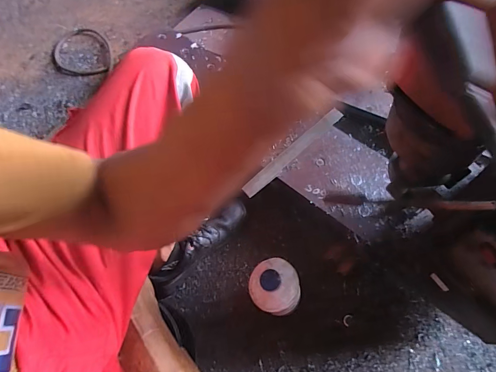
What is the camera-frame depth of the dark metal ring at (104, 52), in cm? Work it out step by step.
Edge pixels: (51, 53), (112, 53)
True size across the view ~ 22.3 cm
Size in pixels = 112 - 51 = 61 px
Focal length ~ 320 px
Depth = focal length * true size / size in pixels = 320 * 22.3 / 61 = 117.0 cm
